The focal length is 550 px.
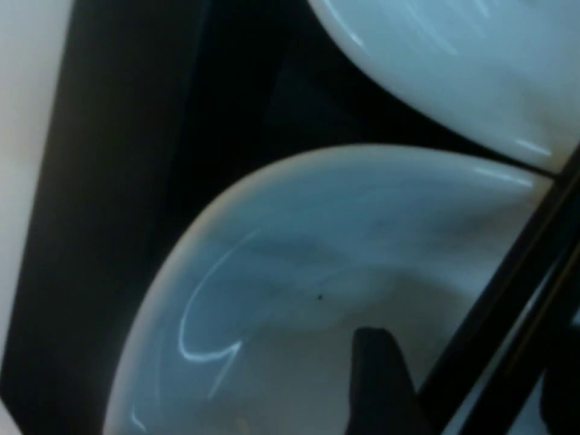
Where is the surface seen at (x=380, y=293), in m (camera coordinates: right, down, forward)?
(0.022, 0.019, 0.136)

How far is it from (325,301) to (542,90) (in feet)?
0.221

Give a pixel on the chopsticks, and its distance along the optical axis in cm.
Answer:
(556, 254), 11.0 cm

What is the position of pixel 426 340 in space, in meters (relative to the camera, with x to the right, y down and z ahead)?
(0.034, 0.031, 0.138)

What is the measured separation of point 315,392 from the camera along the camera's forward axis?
14.4cm

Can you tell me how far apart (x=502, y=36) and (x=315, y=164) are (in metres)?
0.045

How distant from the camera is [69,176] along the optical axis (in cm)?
12.3

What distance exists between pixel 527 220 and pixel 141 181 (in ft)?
0.261

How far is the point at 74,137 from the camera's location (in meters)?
0.121

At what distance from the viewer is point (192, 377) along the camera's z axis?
136 mm

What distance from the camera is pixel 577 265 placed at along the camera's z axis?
0.360ft

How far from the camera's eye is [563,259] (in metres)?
0.110

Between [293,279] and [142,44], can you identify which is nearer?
[142,44]

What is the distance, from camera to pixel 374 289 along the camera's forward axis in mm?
136

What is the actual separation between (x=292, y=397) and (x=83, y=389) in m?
0.053

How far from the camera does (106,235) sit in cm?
11.9

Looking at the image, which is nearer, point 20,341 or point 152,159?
point 152,159
